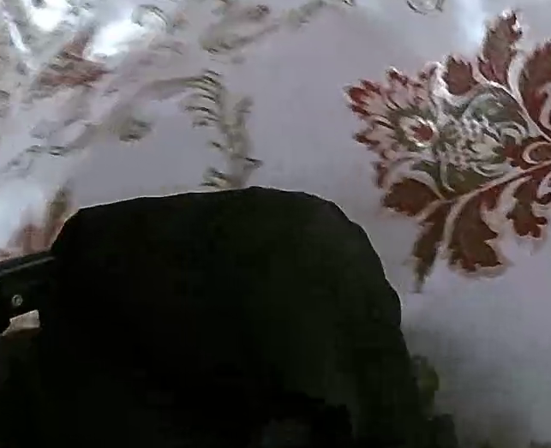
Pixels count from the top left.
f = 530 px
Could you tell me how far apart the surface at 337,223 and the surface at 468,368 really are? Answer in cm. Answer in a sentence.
Going straight from the surface at 337,223 to the surface at 468,368 covers 8.9cm.

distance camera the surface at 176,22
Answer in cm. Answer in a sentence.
The estimated depth of the surface at 176,22 from the camera is 45.0cm.

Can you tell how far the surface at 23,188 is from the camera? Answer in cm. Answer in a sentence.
As far as I can tell, the surface at 23,188 is 40.6cm from the camera.

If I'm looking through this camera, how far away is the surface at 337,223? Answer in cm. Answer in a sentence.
Looking through the camera, the surface at 337,223 is about 17.5cm away.

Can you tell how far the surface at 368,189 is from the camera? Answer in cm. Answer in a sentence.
The range from the camera to the surface at 368,189 is 27.7cm.

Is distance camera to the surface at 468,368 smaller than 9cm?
no

